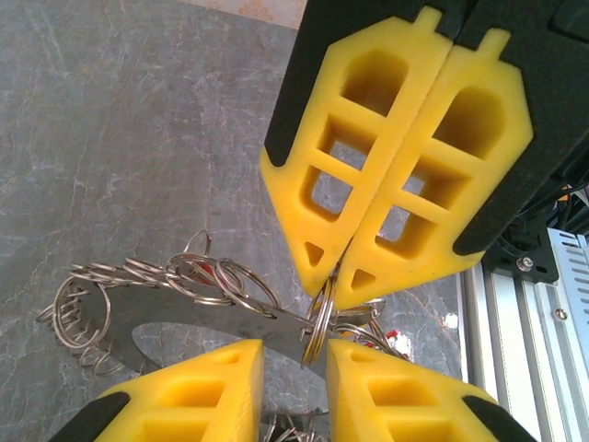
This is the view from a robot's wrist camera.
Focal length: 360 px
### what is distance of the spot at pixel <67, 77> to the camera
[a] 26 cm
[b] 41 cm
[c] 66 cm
[b]

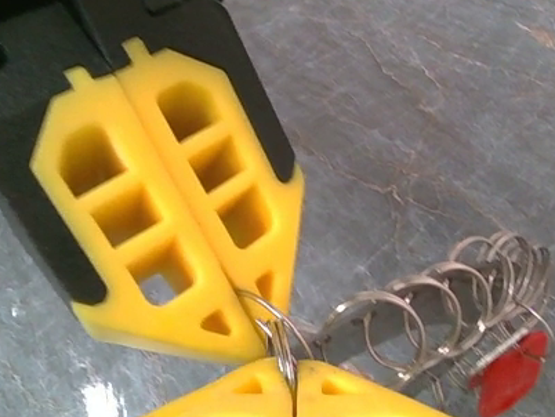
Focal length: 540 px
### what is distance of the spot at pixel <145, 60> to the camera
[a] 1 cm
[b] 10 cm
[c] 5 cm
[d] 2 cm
[b]

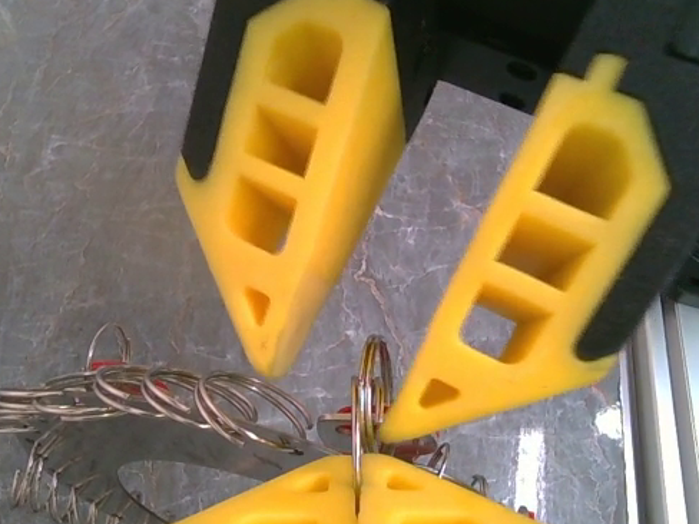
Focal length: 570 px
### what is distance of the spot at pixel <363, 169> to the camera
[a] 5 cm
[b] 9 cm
[b]

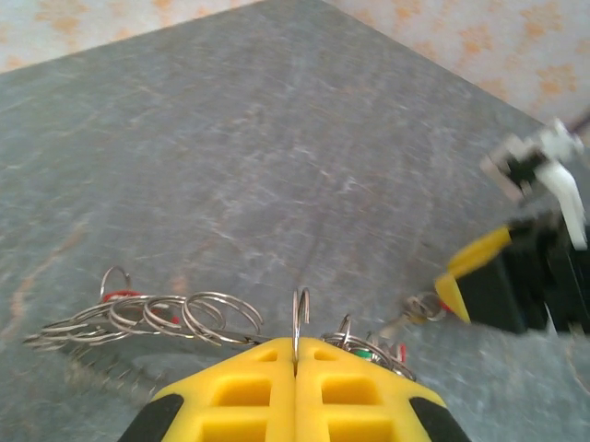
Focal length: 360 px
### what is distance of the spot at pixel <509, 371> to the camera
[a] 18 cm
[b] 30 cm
[b]

